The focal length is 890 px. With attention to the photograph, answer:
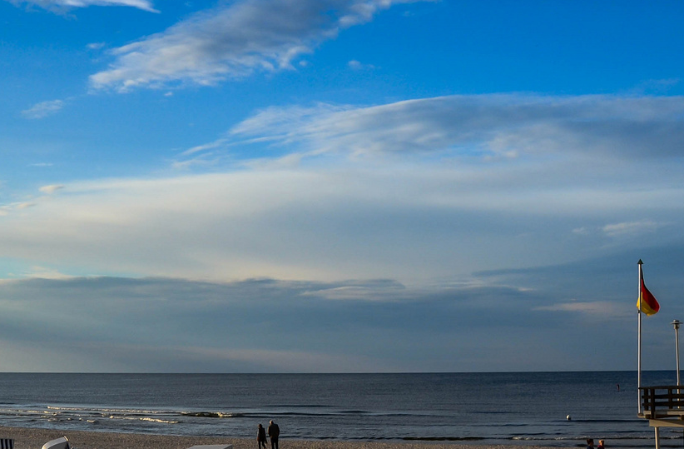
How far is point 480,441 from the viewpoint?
5002 cm

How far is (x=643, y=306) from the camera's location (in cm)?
2676

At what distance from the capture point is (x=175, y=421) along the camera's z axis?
226 ft

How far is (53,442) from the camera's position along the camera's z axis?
20930mm

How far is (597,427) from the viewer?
64.0 metres

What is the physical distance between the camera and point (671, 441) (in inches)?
2057

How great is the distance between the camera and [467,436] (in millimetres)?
54682

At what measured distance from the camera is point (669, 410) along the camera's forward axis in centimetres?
2609

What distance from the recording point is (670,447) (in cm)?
4818
